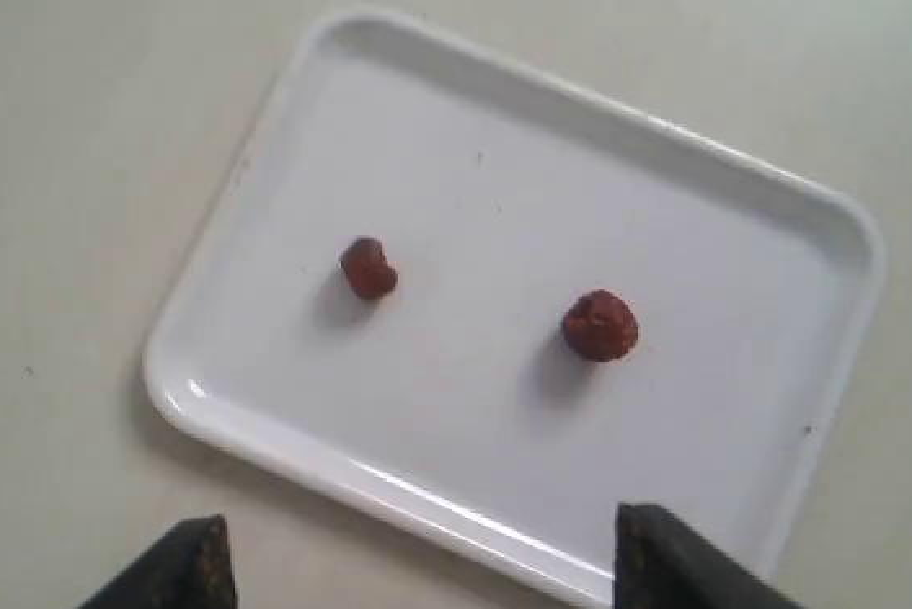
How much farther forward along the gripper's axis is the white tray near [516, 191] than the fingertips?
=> 23.6 cm
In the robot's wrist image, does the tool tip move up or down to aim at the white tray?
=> Up
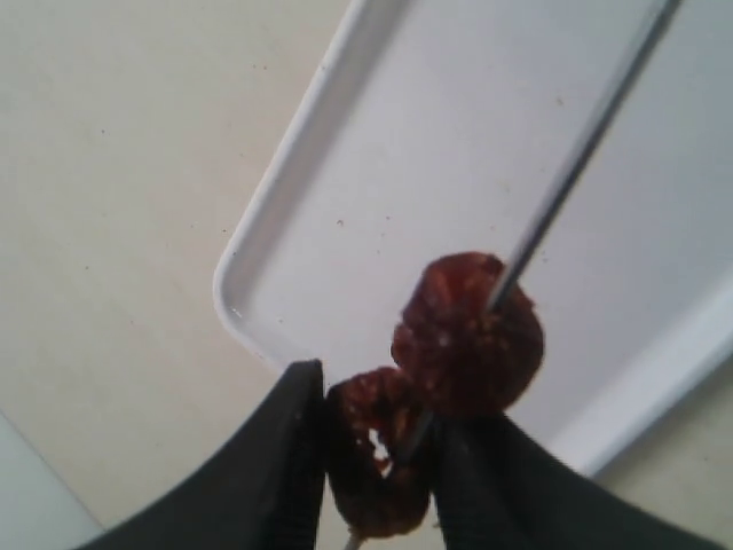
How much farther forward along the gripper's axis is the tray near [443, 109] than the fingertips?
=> 13.6 cm
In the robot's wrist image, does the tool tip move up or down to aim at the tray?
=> Up
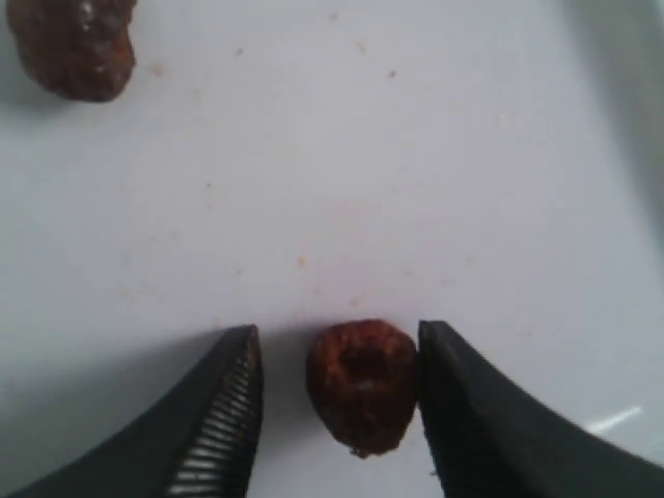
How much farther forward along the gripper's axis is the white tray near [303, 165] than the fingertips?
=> 0.9 cm
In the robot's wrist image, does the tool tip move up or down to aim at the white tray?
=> Up
